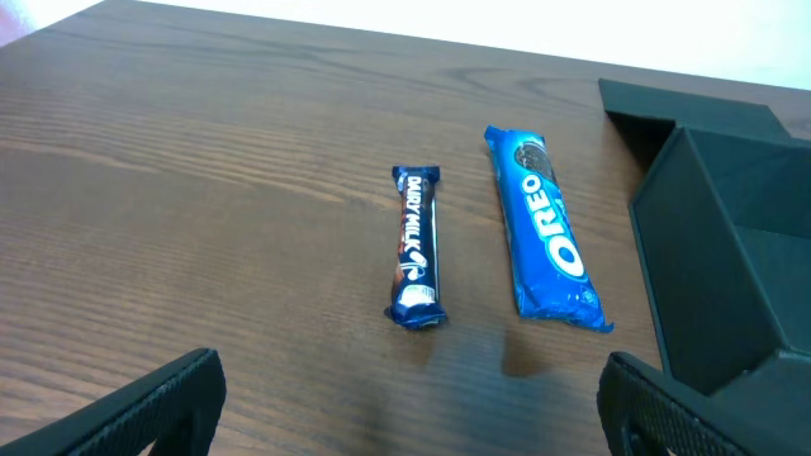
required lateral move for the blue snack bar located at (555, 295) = right
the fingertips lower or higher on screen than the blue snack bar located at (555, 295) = lower
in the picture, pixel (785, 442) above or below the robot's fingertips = below
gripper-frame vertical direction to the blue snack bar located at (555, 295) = down
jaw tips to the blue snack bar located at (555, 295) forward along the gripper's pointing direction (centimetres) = 12.8
